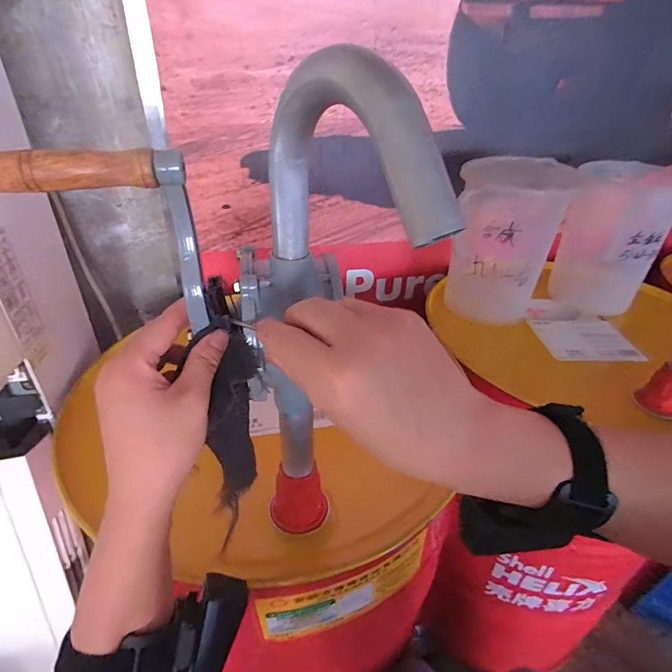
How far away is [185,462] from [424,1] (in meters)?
0.828

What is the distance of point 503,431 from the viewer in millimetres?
217

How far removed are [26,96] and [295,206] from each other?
27.99 inches

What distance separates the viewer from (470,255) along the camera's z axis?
0.750 m

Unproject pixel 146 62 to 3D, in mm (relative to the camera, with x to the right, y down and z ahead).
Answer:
(-302, -435, 651)

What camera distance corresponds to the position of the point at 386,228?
904mm

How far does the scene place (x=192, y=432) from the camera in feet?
0.857

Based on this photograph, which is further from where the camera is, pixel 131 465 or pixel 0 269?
pixel 0 269

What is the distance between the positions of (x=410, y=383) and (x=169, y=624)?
217 millimetres

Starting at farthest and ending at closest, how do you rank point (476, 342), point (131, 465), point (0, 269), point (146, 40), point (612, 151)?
1. point (612, 151)
2. point (476, 342)
3. point (146, 40)
4. point (0, 269)
5. point (131, 465)

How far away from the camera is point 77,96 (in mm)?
691

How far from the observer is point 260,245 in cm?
83.9

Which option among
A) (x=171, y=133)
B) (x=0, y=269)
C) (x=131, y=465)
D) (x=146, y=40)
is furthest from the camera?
(x=171, y=133)

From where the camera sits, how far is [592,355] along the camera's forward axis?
29.31 inches

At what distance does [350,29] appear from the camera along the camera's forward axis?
69.2 centimetres

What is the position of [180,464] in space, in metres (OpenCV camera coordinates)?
(-0.097, 0.080, 0.255)

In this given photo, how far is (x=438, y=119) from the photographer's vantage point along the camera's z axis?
0.833m

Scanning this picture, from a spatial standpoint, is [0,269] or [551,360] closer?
[0,269]

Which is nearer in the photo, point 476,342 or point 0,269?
point 0,269

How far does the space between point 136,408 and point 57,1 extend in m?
0.735

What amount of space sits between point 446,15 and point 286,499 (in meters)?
0.824

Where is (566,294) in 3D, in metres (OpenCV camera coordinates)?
(0.577, -0.104, 1.026)

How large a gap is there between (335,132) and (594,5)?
53.7 cm
